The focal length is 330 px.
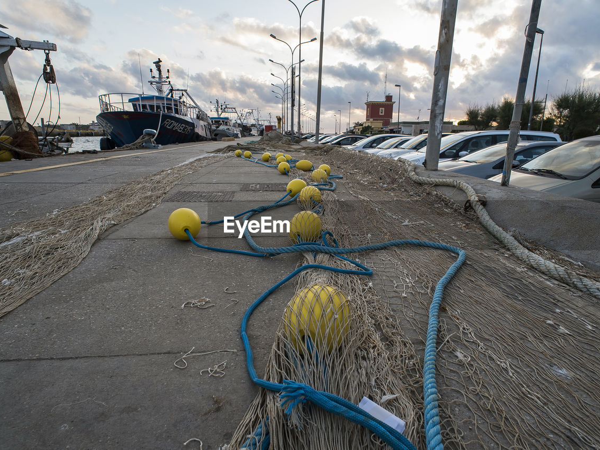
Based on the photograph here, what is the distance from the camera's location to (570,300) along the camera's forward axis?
2.22 metres

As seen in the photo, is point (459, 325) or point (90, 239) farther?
point (90, 239)

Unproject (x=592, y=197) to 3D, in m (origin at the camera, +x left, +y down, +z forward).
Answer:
(-3.86, -0.36, 4.19)

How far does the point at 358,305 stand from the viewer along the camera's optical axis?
2.07 metres

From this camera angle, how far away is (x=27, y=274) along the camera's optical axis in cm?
251

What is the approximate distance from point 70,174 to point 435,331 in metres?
8.89

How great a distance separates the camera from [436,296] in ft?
6.98

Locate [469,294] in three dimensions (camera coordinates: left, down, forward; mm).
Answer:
(-1215, 499, 2298)

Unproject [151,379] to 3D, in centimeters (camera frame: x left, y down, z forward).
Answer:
(70, 73, 156)

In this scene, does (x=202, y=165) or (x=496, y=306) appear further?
(x=202, y=165)

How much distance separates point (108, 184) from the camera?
256 inches

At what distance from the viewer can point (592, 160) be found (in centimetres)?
456

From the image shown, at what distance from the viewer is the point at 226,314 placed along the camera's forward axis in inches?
82.1

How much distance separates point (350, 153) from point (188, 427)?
32.2 ft

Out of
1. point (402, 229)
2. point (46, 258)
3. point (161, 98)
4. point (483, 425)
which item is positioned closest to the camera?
point (483, 425)

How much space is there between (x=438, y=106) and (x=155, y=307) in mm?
5751

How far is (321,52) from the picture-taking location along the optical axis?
779 inches

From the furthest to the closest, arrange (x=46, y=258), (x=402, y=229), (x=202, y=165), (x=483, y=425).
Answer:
(x=202, y=165), (x=402, y=229), (x=46, y=258), (x=483, y=425)

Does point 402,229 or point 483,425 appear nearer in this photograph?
point 483,425

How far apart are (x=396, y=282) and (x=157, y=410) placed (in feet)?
5.77

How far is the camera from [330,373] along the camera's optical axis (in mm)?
1474

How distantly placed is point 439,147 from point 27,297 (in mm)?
6282

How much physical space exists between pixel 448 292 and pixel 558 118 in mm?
41062
